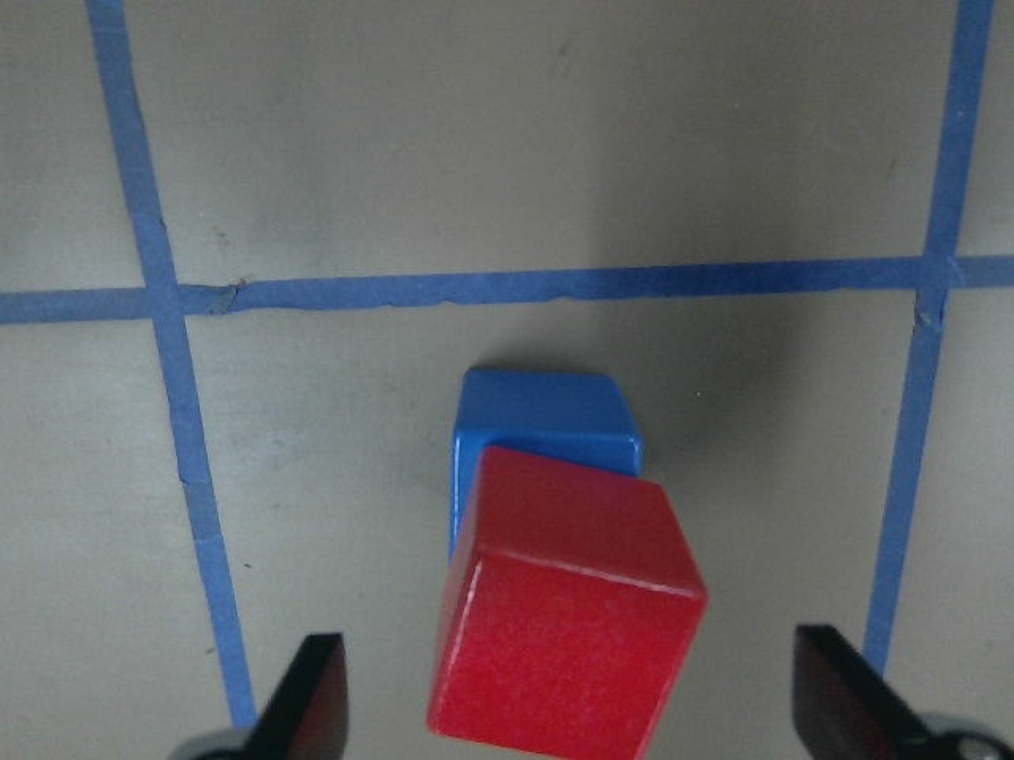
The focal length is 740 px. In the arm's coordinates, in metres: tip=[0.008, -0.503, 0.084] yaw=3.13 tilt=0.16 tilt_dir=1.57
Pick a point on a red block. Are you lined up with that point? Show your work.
Red block: pixel (575, 597)
Spot straight below the gripper: (564, 645)
Gap right in the image ≈ 0.002 m
Gap up in the image ≈ 0.017 m
Image right, in the arm's axes = (cos(yaw), sin(yaw)) = (cos(3.13), sin(3.13)) = (-1.000, 0.012)
Image up, in the arm's axes = (-sin(yaw), cos(yaw)) = (-0.012, -1.000)
Move = gap right * image right + gap up * image up = 0.002 * (-1.000, 0.012) + 0.017 * (-0.012, -1.000) = (-0.002, -0.017) m
Goal = tip + move = (0.008, -0.503) + (-0.002, -0.017) = (0.006, -0.520) m
Distance to move = sqrt((-0.002)^2 + (-0.017)^2) = 0.017 m
Lined up (within 0.02 m)? 0.017 < 0.02, so yes
